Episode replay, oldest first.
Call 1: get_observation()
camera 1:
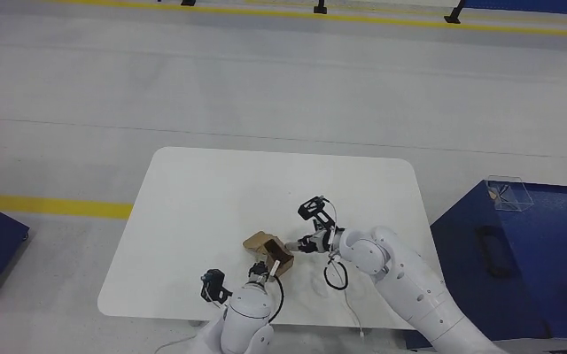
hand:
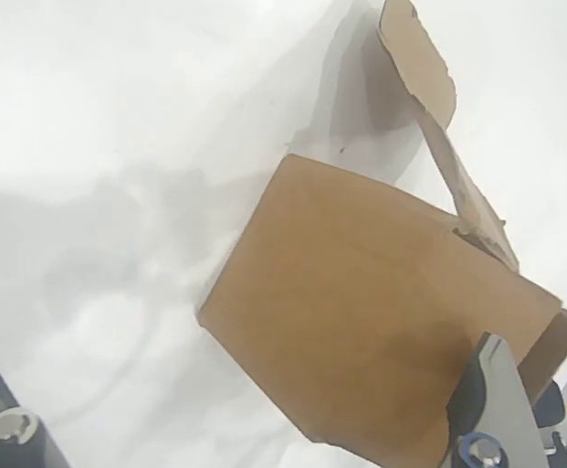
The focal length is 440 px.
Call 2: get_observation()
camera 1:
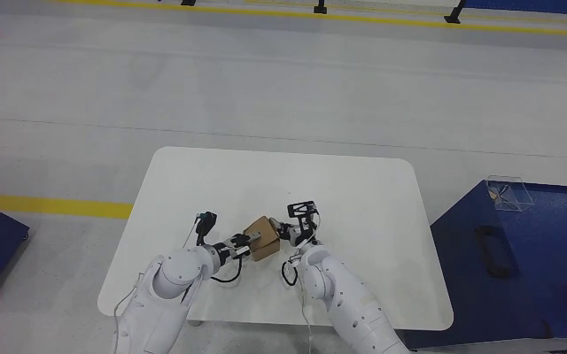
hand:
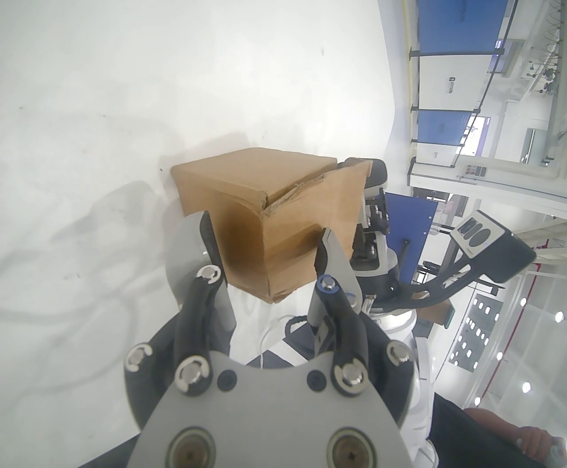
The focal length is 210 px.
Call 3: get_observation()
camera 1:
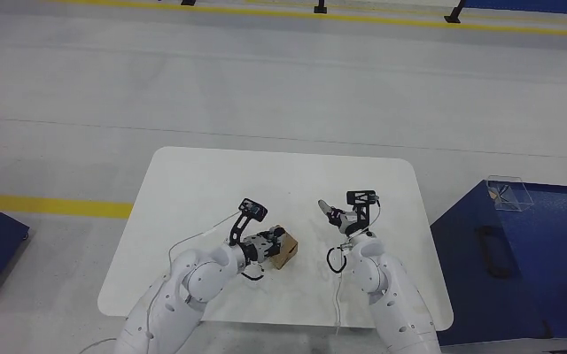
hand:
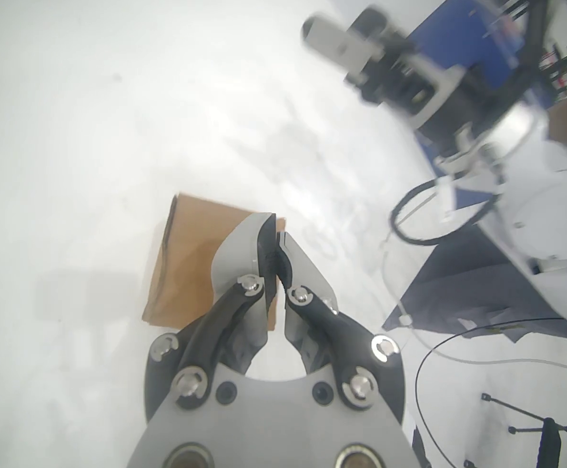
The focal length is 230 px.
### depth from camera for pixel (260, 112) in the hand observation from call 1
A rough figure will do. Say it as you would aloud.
Eighteen centimetres

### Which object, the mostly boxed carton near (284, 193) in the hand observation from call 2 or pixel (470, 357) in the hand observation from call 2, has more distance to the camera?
Pixel (470, 357) in the hand observation from call 2

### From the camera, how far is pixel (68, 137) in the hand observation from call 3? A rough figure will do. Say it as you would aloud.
Nineteen centimetres

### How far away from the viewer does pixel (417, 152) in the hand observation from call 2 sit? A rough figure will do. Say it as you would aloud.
Five hundred thirty-six centimetres

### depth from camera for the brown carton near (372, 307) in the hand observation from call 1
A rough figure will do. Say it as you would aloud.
Fifteen centimetres

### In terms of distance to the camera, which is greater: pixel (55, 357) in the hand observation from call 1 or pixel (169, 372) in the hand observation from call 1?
Pixel (169, 372) in the hand observation from call 1

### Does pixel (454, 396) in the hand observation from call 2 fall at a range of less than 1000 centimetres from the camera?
Yes

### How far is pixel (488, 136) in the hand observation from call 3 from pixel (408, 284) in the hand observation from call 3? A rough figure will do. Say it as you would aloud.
Twenty-seven centimetres

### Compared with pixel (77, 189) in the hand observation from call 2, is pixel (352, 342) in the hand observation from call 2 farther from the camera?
No

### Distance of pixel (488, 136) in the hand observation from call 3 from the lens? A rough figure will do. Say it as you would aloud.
Sixteen centimetres

